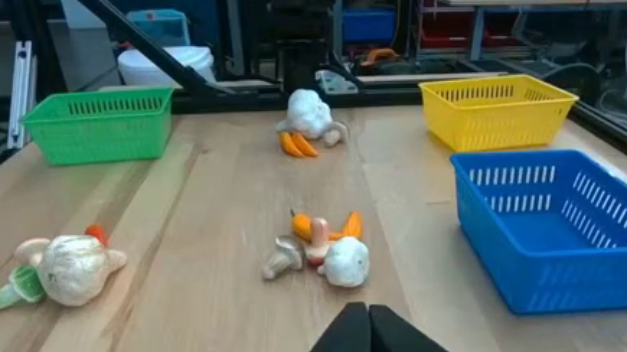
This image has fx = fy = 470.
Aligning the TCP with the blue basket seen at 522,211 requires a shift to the right.
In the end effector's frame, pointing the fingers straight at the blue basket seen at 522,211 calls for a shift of 16.1 centimeters to the right and 6.1 centimeters down.
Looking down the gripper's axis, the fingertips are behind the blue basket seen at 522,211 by 29.6 centimeters.
